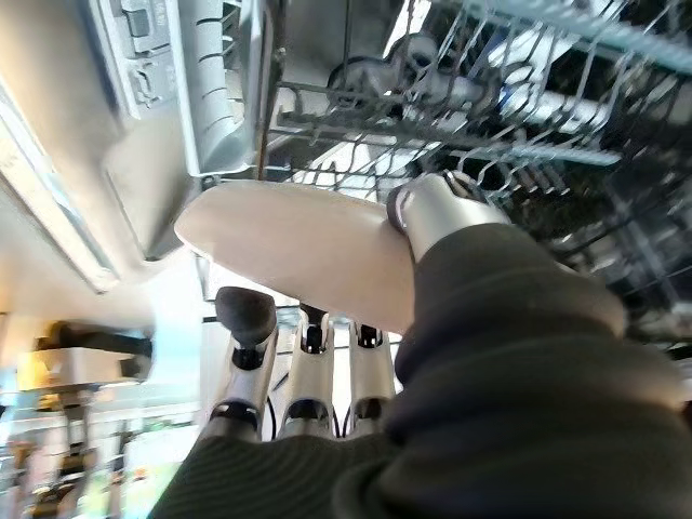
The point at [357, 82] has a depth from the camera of 22 centimeters.
